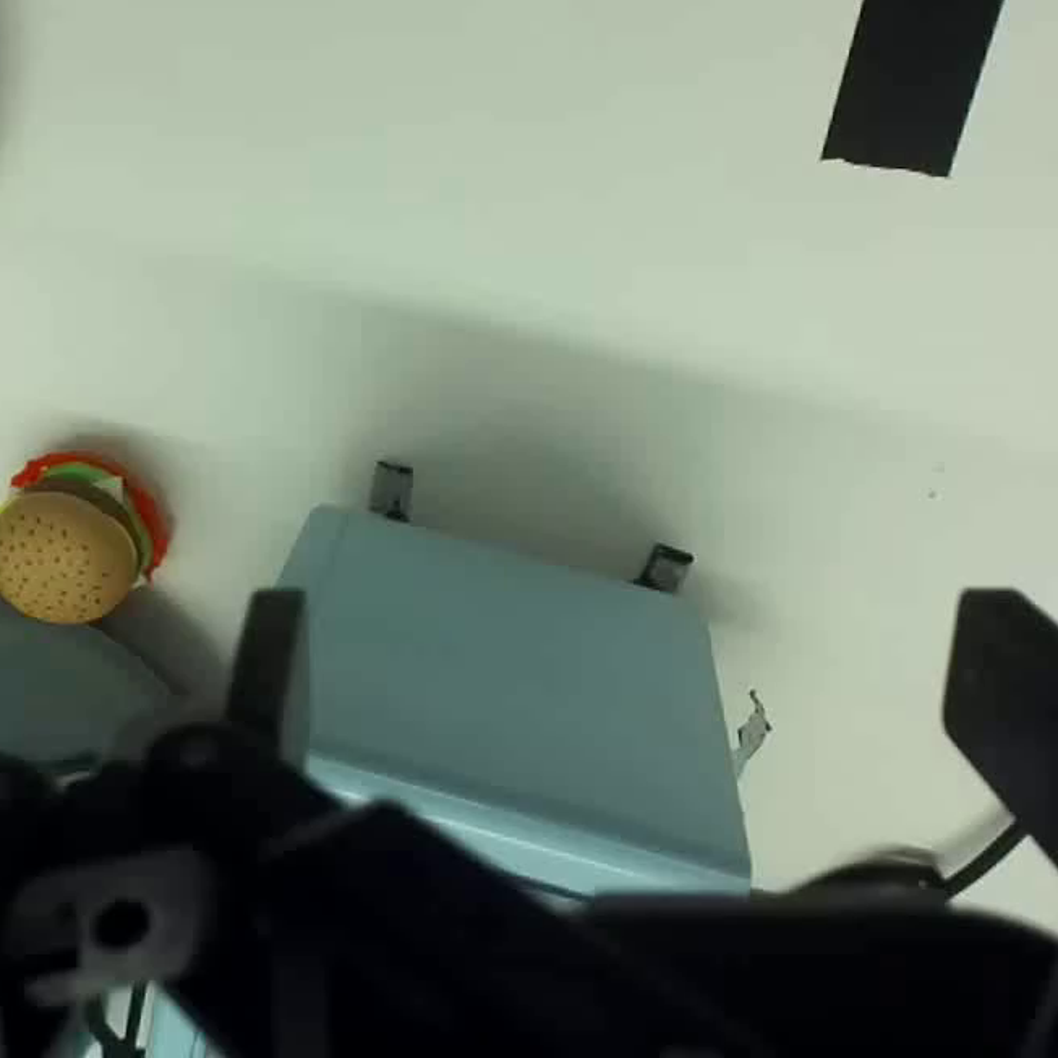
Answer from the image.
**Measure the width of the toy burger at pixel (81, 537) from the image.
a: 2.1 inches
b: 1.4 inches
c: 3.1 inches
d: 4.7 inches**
c

